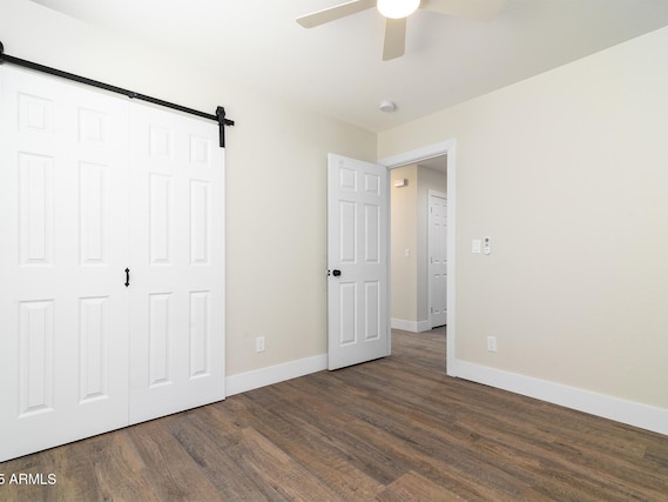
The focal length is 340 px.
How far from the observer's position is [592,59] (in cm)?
243

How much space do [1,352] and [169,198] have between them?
50.7 inches

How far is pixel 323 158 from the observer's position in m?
3.54

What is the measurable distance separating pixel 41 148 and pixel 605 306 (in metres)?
3.86

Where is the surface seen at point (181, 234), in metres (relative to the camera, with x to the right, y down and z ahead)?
(-1.14, -0.12, 2.59)

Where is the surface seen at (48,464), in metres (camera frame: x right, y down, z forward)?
(-1.55, 1.17, 1.91)

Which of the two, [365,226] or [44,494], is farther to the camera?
[365,226]

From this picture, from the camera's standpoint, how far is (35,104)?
2078mm

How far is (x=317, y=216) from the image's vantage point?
11.5 ft

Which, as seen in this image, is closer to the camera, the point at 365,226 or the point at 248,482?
the point at 248,482

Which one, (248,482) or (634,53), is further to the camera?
(634,53)

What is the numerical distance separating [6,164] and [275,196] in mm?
1764

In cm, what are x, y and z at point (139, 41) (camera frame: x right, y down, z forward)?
(-137, -147, 244)

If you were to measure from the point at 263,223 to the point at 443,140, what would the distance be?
197cm

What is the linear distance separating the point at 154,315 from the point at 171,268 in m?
0.35

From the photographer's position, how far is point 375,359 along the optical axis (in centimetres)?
380

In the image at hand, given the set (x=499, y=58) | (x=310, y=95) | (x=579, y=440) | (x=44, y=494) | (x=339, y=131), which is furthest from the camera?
(x=339, y=131)

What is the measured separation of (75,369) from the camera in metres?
2.17

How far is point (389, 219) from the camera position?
155 inches

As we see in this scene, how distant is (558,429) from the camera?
2166 mm

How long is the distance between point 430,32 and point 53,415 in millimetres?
3354

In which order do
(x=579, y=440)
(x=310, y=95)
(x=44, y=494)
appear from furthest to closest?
1. (x=310, y=95)
2. (x=579, y=440)
3. (x=44, y=494)

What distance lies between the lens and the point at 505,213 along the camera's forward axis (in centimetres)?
294
